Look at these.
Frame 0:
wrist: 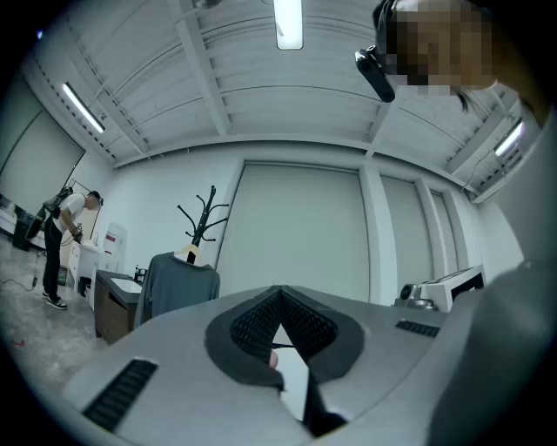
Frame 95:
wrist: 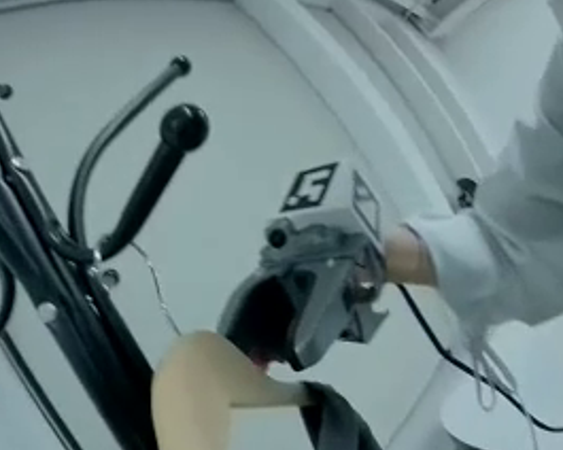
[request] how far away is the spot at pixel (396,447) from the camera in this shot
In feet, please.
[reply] 3.3
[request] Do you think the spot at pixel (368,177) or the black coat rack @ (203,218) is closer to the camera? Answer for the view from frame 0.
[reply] black coat rack @ (203,218)
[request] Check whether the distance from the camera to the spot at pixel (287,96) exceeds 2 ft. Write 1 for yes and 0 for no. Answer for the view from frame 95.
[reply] 1
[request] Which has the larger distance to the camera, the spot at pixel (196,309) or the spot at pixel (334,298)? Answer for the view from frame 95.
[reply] spot at pixel (196,309)
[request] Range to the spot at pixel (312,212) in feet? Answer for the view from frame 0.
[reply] 4.7
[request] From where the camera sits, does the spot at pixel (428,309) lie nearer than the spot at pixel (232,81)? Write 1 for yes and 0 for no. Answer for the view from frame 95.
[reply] 0
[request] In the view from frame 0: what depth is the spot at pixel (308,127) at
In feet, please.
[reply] 4.7
